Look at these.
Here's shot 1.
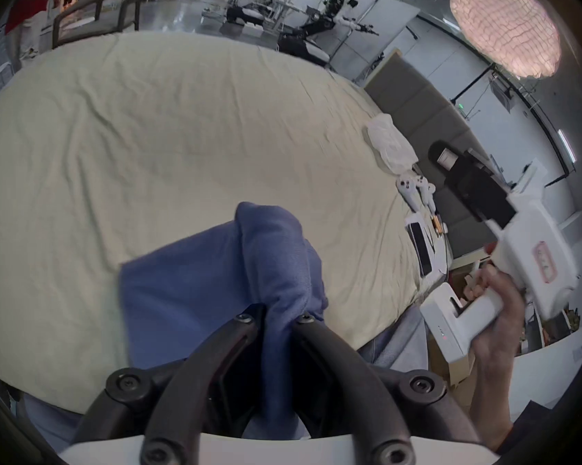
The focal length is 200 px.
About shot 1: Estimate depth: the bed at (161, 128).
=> 25.2 cm
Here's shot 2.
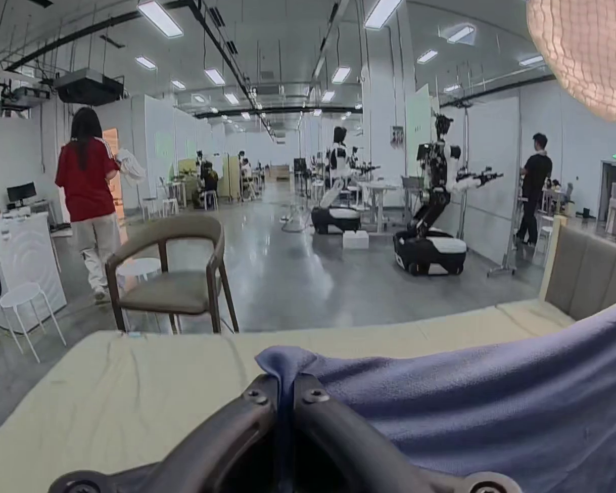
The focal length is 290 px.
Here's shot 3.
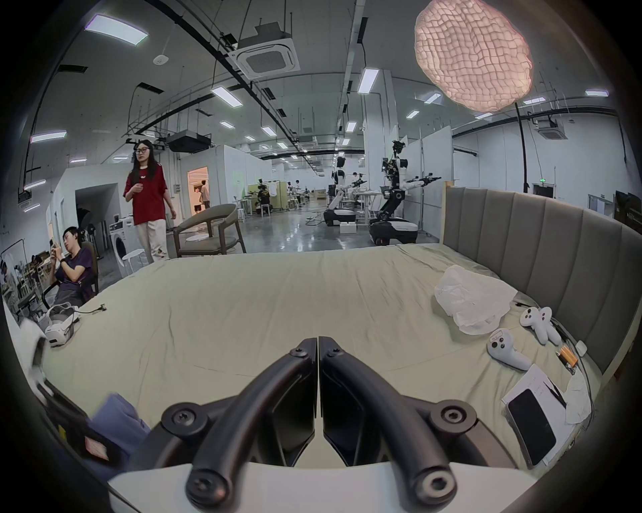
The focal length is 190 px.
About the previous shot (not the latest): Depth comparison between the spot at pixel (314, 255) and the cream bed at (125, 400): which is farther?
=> the spot at pixel (314, 255)
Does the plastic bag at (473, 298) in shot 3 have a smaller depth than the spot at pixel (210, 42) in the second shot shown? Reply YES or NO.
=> YES
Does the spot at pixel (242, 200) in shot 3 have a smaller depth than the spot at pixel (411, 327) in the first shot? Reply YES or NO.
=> NO
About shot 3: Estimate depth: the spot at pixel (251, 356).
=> 35.8 cm
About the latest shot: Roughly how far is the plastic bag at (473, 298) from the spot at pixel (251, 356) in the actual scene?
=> 55.8 cm
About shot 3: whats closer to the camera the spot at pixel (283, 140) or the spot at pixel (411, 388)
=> the spot at pixel (411, 388)
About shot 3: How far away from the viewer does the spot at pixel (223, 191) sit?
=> 614.4 cm
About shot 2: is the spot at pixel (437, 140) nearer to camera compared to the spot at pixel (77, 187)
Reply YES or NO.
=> NO
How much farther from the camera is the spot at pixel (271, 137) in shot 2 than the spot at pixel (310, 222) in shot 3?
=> 234.0 cm
